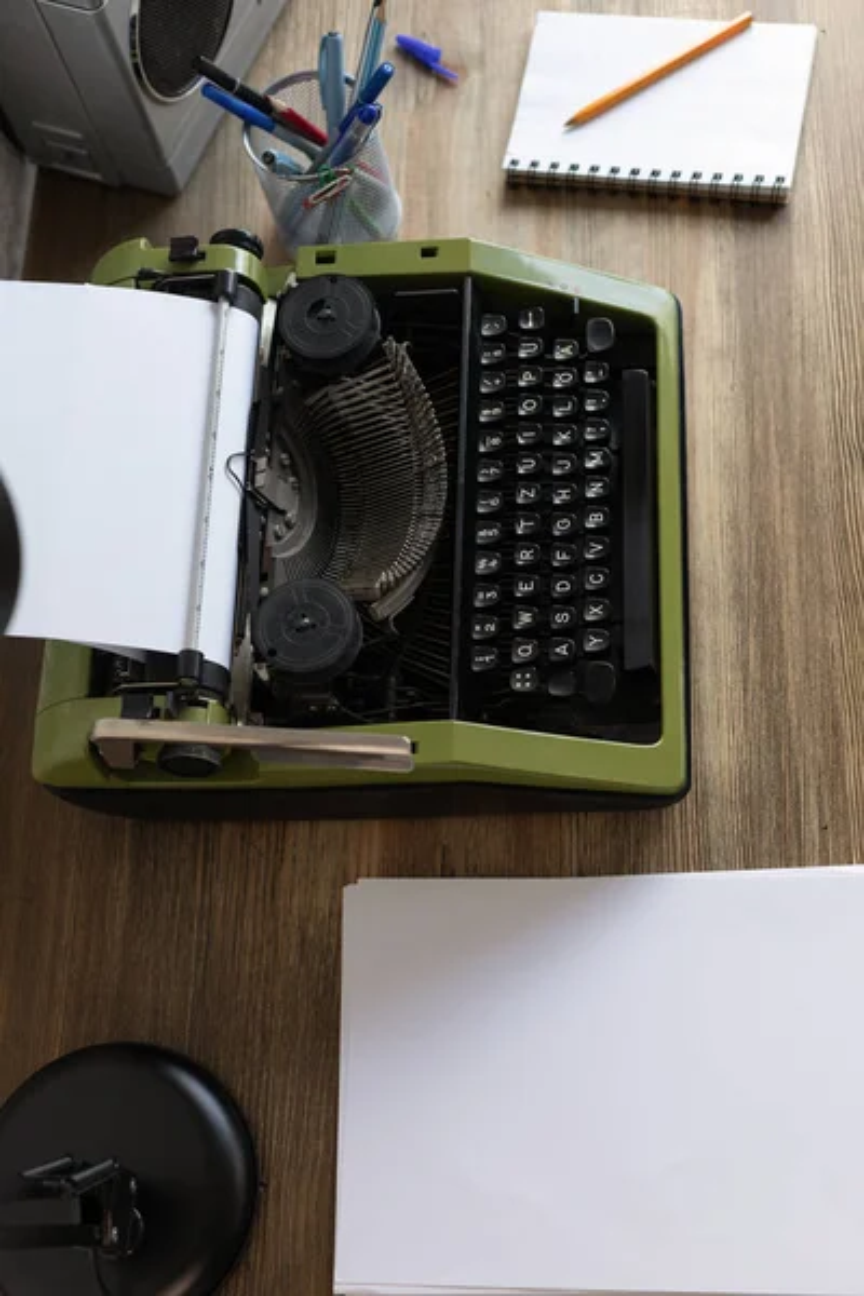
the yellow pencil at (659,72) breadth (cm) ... 0.8
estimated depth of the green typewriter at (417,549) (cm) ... 120.9
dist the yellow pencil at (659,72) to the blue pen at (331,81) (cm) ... 25.2
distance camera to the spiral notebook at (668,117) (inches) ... 54.5
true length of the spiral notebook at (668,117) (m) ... 0.189
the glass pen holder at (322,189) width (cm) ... 8.2
